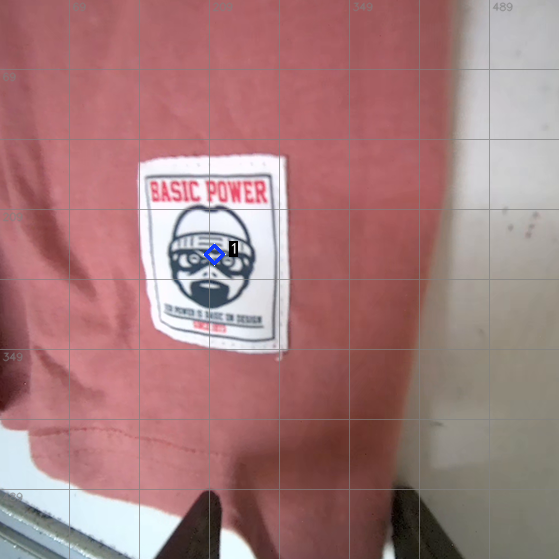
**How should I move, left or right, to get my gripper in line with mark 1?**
left

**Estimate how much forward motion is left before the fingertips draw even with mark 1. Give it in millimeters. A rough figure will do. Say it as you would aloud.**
twenty-one millimetres

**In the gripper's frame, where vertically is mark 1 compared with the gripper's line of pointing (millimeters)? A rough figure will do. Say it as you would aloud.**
up fifty-seven millimetres

